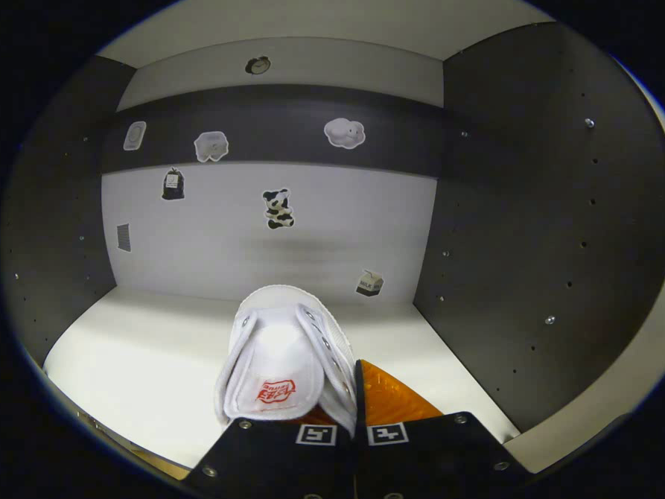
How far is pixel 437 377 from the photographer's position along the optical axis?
0.670 feet

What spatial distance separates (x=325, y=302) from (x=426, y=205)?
0.710ft

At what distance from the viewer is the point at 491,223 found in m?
0.198

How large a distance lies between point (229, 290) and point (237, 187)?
6.42 inches

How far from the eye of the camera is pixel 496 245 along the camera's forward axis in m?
0.190

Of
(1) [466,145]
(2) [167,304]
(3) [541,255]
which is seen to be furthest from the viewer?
(2) [167,304]

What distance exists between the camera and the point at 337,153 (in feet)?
0.863

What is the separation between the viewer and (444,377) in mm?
204

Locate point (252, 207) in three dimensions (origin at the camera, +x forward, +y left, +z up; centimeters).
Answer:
(27.5, 9.9, 5.8)

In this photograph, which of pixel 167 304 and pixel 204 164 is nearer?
pixel 204 164

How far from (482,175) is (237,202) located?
0.931 feet

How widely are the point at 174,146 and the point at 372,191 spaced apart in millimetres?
269

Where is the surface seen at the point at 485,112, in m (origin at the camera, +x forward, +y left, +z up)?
(0.177, -0.164, 0.172)

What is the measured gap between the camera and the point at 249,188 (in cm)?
26.5

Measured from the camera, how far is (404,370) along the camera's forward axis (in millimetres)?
221

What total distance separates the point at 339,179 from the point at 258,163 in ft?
0.334

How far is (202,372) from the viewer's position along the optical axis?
0.186m

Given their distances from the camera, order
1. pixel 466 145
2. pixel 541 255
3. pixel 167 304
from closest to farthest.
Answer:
pixel 541 255, pixel 466 145, pixel 167 304

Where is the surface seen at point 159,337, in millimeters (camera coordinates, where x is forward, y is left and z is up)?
(220, 220, -124)

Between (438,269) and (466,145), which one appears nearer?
(466,145)

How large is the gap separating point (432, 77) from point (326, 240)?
31.0 centimetres

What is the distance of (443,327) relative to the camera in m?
0.276
